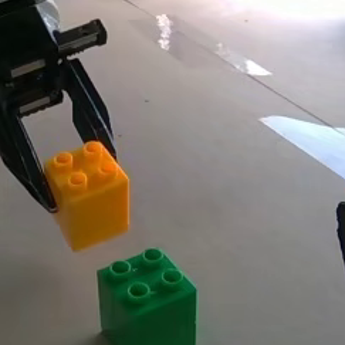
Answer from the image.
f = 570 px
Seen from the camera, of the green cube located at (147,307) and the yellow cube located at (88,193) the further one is the yellow cube.
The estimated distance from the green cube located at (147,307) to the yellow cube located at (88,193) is 0.066 metres.
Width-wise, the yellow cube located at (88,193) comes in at 0.035 metres.
